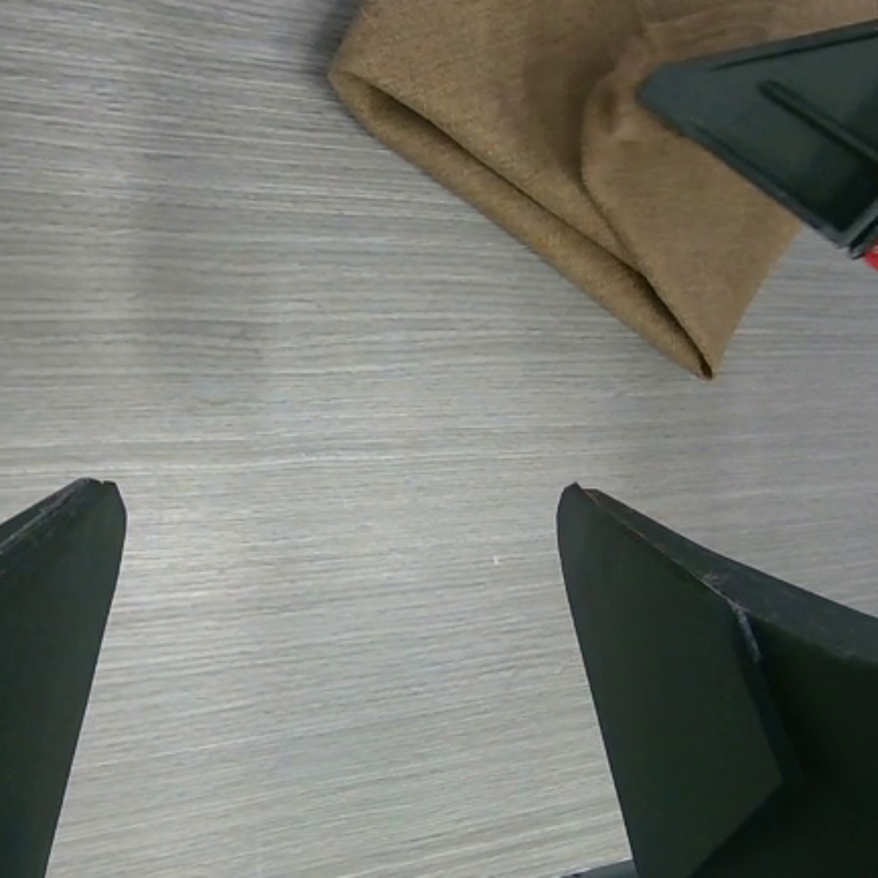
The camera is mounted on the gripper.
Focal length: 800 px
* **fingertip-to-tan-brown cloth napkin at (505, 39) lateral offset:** Right: 6.4 centimeters
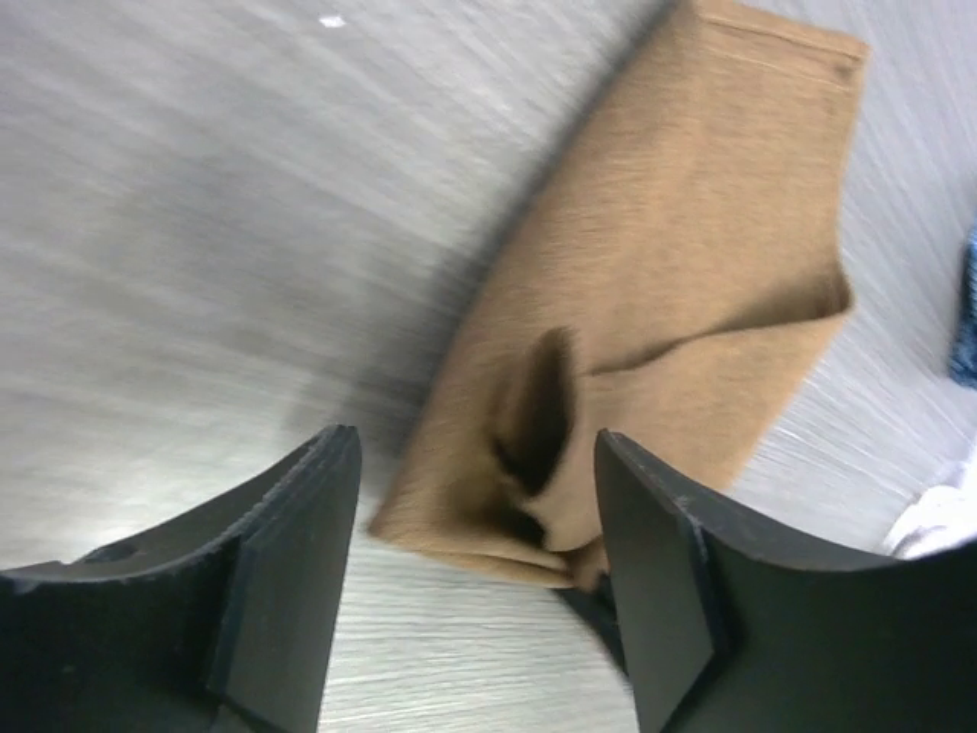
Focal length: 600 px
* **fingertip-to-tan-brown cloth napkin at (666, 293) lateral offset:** Right: 8.3 centimeters
